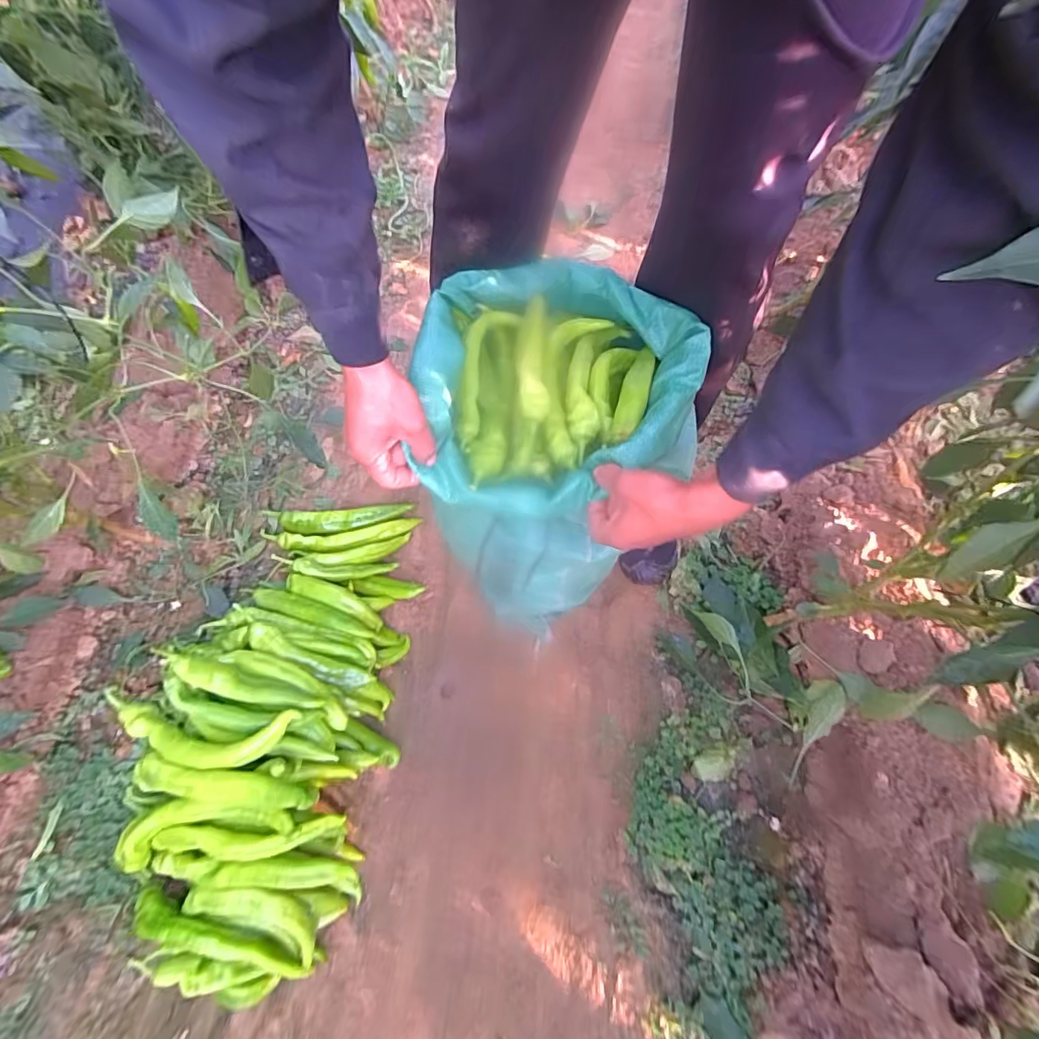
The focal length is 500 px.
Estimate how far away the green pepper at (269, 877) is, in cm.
61.2
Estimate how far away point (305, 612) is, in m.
0.762
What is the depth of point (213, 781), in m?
0.572
